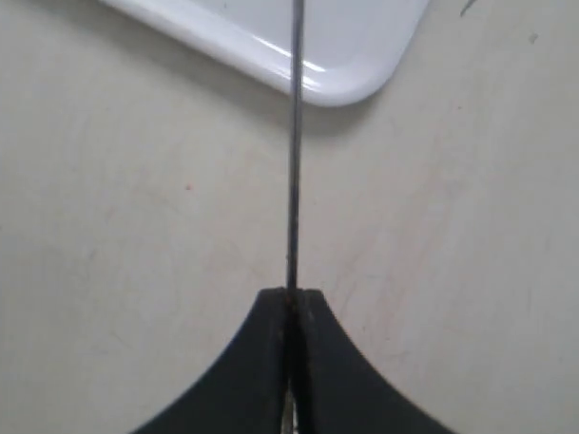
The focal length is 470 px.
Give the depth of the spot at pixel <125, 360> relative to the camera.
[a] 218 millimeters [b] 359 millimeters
a
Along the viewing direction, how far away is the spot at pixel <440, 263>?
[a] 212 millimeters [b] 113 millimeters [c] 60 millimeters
a
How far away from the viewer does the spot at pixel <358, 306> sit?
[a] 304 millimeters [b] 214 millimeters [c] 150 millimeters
b
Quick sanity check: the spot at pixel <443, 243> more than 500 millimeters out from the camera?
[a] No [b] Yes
a
